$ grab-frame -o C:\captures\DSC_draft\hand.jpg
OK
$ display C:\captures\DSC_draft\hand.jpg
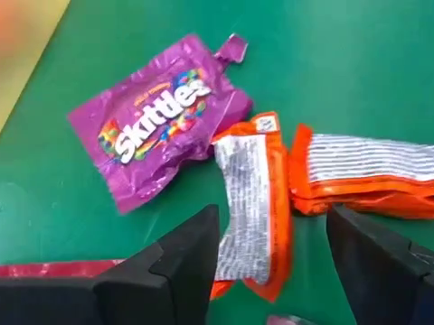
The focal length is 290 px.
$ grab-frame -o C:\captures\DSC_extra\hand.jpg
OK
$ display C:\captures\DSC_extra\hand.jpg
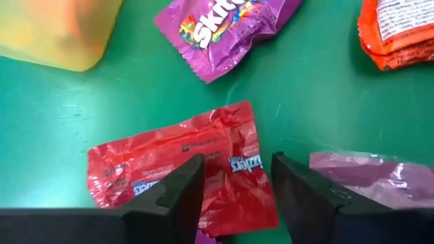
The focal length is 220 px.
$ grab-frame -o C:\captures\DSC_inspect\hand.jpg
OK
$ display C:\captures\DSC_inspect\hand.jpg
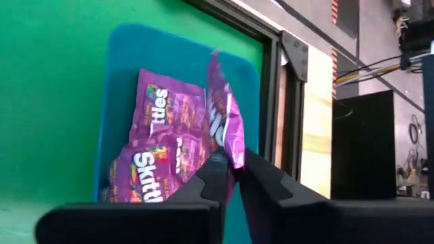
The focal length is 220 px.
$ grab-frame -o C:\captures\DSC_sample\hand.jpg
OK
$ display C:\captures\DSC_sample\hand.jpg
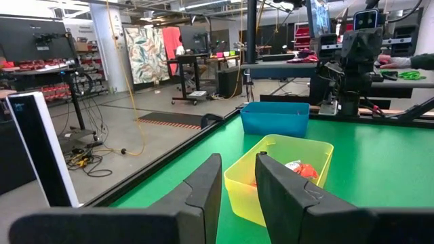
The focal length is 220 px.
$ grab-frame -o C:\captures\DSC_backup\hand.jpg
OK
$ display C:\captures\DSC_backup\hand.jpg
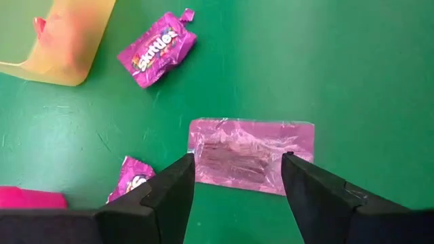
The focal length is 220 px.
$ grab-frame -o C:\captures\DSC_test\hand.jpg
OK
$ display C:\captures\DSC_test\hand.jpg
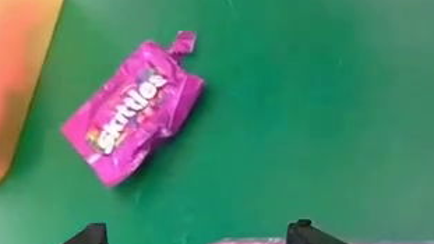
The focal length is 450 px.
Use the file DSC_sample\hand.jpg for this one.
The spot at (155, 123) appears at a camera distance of 3.535 m.
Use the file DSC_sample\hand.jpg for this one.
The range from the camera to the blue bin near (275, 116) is 0.581 m.
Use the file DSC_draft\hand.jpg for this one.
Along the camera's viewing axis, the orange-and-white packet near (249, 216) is 0.118 m out.
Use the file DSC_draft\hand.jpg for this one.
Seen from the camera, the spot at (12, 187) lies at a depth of 0.165 m.
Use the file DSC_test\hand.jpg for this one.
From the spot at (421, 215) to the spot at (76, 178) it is 0.185 m.
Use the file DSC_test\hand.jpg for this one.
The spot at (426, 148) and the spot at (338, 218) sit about 0.049 m from each other.
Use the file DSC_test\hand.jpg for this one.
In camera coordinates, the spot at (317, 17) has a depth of 0.263 m.
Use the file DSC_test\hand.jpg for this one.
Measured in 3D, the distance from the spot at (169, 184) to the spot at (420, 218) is 0.121 m.
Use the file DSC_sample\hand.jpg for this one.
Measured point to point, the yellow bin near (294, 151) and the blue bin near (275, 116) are 0.167 m apart.
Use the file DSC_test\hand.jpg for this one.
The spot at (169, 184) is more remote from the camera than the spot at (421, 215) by 0.044 m.
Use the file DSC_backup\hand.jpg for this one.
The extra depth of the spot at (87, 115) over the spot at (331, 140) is 0.067 m.
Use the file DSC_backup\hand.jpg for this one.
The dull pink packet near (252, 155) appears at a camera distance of 0.194 m.
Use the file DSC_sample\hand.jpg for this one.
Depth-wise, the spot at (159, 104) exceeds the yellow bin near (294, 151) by 4.227 m.
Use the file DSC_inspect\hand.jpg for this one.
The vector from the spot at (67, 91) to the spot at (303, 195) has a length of 0.187 m.
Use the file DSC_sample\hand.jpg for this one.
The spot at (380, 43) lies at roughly 0.461 m from the camera.
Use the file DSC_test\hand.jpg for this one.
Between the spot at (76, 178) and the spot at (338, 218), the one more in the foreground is the spot at (338, 218).
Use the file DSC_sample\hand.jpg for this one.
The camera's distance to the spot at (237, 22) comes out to 5.190 m.
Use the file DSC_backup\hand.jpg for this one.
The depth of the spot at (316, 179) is 0.076 m.
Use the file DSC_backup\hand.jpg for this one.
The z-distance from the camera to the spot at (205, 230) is 0.192 m.
